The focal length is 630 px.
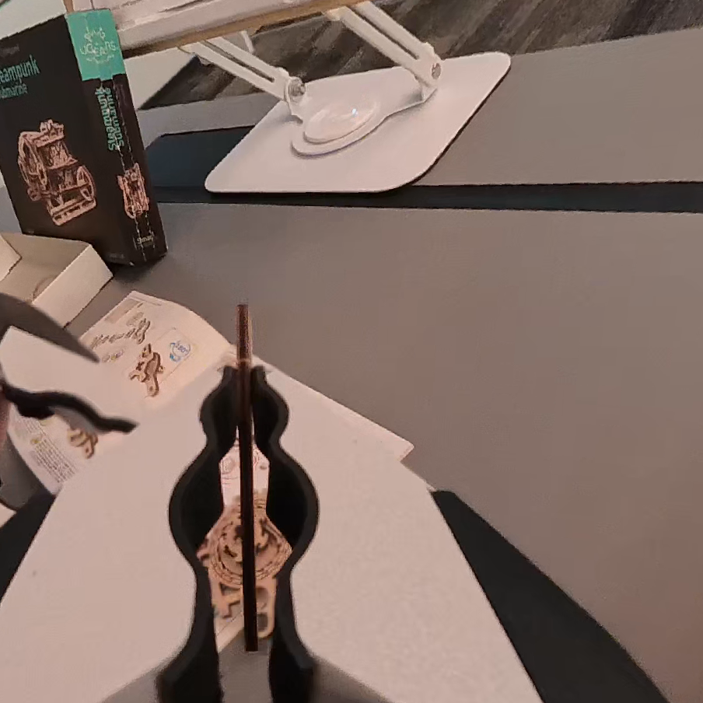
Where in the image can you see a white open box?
(31, 270)

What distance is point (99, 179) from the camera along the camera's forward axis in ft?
1.53

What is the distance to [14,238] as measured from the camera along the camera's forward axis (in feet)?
1.95

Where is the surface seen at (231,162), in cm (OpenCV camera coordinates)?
(-11.8, -16.8, 58.2)

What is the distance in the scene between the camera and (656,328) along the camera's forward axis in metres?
0.29

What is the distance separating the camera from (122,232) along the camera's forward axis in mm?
476

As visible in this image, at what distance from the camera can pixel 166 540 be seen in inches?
3.18

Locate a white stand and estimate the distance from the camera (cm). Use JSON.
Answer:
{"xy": [362, 133], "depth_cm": 51.3}

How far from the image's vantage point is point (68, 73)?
43.6 cm

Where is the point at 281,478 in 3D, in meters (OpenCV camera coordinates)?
(-0.013, 0.022, 0.103)

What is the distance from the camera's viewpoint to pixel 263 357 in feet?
1.22

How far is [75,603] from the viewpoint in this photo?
69mm
